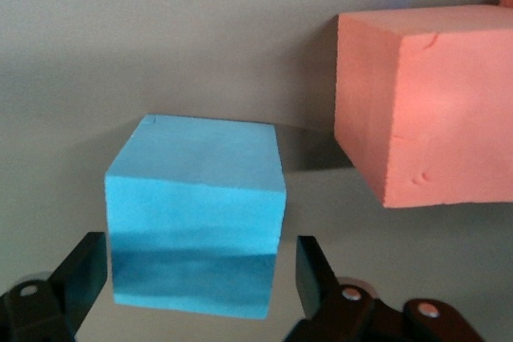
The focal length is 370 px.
The way the orange block located at (431, 105) must go, vertically in the frame, to land at the blue block located at (197, 192) is down.
In the image, the orange block located at (431, 105) is, relative to the blue block located at (197, 192), on the right.
